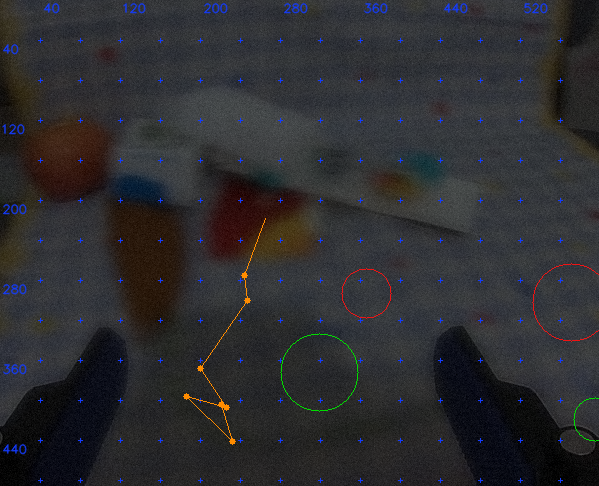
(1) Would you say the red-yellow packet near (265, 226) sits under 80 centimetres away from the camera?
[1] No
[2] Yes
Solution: 2
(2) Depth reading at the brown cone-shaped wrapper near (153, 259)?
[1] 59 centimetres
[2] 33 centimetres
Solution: 2
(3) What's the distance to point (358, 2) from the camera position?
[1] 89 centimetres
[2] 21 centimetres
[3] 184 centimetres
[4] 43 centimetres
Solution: 4
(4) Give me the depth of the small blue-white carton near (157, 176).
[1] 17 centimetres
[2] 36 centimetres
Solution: 2
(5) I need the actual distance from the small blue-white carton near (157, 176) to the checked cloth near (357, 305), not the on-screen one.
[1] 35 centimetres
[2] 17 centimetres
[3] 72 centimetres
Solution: 2
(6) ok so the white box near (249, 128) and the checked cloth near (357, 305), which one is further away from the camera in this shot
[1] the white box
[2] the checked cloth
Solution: 1
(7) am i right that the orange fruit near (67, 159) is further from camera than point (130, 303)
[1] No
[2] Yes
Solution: 2
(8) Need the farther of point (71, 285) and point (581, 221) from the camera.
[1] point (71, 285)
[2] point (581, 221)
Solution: 2
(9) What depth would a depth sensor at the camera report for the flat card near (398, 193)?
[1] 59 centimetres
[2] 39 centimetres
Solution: 2
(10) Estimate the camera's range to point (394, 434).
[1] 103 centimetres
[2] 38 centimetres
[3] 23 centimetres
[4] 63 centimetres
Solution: 3
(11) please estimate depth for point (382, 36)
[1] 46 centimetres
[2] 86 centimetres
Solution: 1
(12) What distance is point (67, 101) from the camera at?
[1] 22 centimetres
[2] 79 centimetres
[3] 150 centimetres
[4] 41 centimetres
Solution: 4
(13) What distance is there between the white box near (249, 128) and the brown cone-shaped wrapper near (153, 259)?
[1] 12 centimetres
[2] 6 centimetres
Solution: 1
